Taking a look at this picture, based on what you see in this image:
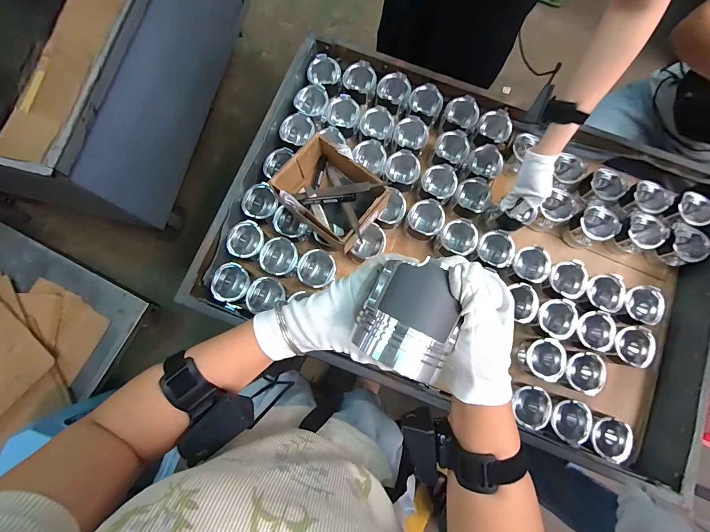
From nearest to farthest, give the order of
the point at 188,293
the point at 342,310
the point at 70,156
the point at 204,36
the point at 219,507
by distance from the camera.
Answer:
the point at 219,507 → the point at 342,310 → the point at 188,293 → the point at 70,156 → the point at 204,36

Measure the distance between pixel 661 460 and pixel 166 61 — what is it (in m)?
1.65

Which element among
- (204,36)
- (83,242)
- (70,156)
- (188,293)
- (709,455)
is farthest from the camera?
(709,455)

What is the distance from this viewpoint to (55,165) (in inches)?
29.38

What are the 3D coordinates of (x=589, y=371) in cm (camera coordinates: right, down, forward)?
(51.7, 23.3, 74.5)

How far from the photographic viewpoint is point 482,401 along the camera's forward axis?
280mm

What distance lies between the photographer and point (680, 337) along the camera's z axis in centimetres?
79.6

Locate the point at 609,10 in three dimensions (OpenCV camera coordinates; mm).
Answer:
(399, -399, 528)

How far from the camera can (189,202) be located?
1.45m

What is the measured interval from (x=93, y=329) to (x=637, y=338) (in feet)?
5.15

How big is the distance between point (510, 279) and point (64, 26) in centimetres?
190.3

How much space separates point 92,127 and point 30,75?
2.721ft

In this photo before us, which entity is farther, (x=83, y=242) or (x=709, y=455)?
(x=709, y=455)

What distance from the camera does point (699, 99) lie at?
0.82 metres

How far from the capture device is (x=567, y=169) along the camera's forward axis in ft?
2.74

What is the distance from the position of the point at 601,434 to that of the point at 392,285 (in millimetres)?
757

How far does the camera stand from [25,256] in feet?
3.83

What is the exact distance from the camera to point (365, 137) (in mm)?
811

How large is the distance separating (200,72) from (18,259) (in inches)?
35.29

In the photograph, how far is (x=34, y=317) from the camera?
1.11 meters

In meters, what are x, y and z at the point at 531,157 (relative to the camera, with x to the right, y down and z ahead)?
(0.338, -0.208, 0.647)

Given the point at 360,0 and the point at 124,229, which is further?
the point at 360,0

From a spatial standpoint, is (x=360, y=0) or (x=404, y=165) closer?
(x=404, y=165)
